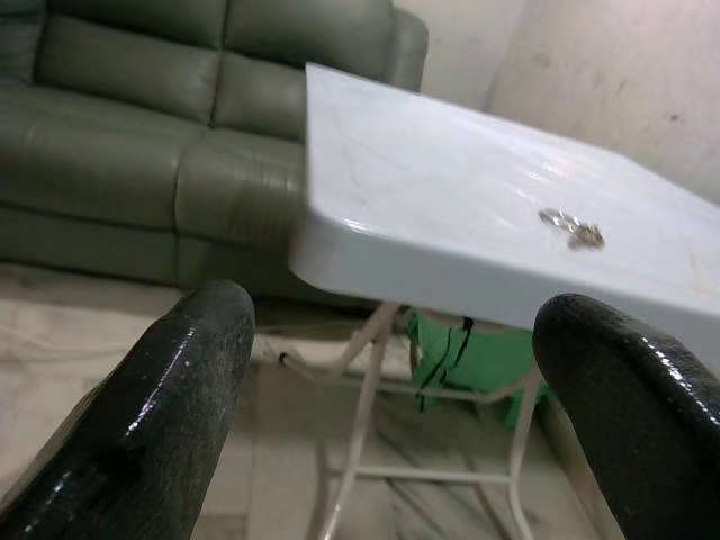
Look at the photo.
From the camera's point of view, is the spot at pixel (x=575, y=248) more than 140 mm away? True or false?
true

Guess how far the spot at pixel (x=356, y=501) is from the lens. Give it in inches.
35.7

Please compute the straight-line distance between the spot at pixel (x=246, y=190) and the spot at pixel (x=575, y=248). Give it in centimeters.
84.0

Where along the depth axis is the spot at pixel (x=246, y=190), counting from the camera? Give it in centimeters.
105.2

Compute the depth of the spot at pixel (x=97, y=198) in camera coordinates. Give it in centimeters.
99.0

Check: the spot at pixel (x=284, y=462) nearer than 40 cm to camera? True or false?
false

